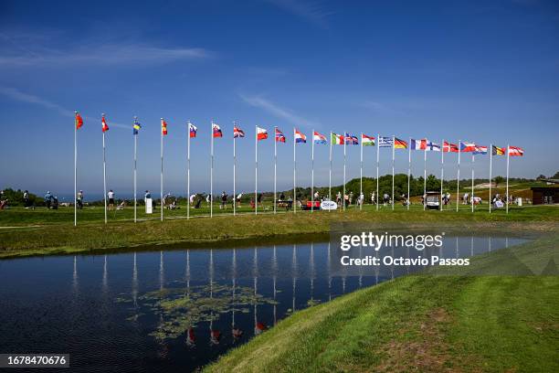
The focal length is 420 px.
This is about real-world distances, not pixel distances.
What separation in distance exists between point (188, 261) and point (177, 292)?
9.09 m

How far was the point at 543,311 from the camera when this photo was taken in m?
13.0

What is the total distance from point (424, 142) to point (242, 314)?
147 feet

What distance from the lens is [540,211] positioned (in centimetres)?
5756

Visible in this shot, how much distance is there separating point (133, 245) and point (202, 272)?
1394 centimetres

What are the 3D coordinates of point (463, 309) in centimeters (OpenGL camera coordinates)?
(606, -405, -1393)

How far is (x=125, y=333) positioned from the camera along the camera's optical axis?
15.7 meters

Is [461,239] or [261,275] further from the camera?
[461,239]

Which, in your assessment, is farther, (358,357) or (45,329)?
(45,329)

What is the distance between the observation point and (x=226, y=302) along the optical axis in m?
19.7

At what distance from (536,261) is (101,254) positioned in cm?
2989

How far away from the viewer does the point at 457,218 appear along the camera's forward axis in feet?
178

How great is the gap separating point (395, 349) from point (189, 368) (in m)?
6.09

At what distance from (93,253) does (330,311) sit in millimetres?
24574

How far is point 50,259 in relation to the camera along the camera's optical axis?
3134cm

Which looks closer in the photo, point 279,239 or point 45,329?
point 45,329

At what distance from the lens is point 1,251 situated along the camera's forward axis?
3325cm

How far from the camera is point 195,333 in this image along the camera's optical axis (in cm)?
1570

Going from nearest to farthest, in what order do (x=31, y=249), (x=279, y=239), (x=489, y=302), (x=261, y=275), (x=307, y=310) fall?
(x=489, y=302) → (x=307, y=310) → (x=261, y=275) → (x=31, y=249) → (x=279, y=239)

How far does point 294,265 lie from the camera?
2862 cm

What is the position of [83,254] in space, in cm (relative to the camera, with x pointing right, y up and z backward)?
(-1553, -539, -3350)

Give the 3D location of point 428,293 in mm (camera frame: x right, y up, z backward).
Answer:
(5834, -4193, -16516)

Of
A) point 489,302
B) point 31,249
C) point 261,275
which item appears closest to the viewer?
point 489,302
